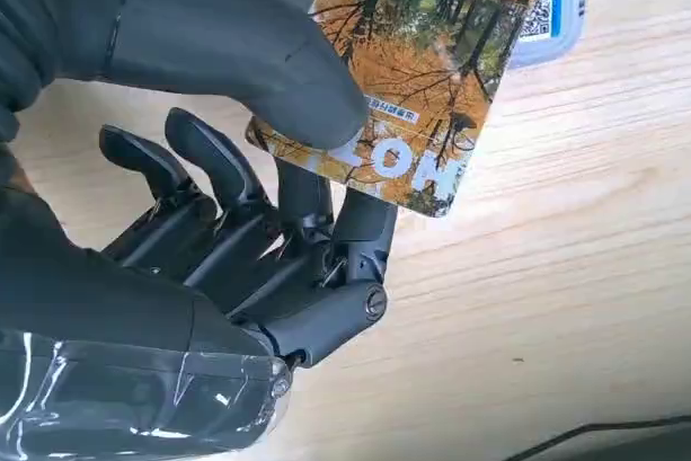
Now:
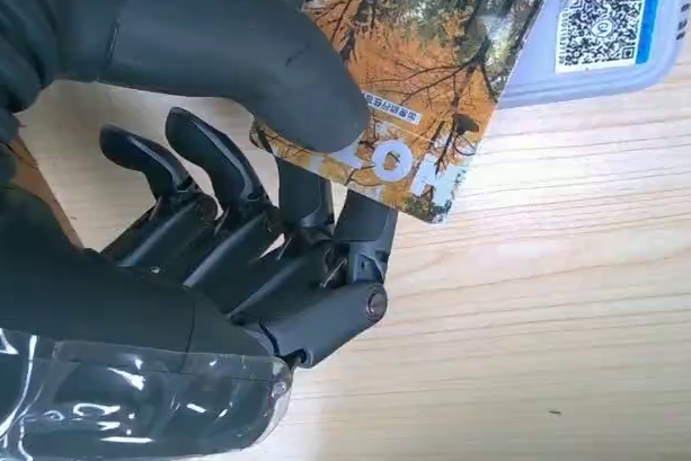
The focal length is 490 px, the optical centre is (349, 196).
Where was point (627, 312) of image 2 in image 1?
[568, 259]
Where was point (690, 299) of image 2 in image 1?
[616, 240]
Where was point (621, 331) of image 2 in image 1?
[565, 277]
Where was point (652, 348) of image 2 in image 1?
[591, 289]
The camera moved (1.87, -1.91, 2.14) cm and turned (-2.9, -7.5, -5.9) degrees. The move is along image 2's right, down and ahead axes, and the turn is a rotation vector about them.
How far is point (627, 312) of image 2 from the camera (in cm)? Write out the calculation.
In image 1: (568, 259)
Lens distortion: small
Without the rotation = (568, 259) rotated by (2.9, 7.5, 5.9) degrees = (641, 264)
Shift in y = 264 − 312 = -48 px
Pixels from centre = 264 − 196 = 68 px
Depth = (focal length × move down − pixels from centre × move ahead) / shift = (490 × (-1.91) − 68 × 2.14) / (-48) = (-935.9 − 145.52) / (-48) = -1081.42 / (-48) = 22.5 cm
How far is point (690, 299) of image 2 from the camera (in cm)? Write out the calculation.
In image 1: (616, 240)
Lens distortion: small
Without the rotation = (616, 240) rotated by (2.9, 7.5, 5.9) degrees = (699, 251)
Shift in y = 251 − 299 = -48 px
Pixels from centre = 251 − 196 = 55 px
Depth = (focal length × move down − pixels from centre × move ahead) / shift = (490 × (-1.91) − 55 × 2.14) / (-48) = (-935.9 − 117.7) / (-48) = -1053.6 / (-48) = 21.9 cm
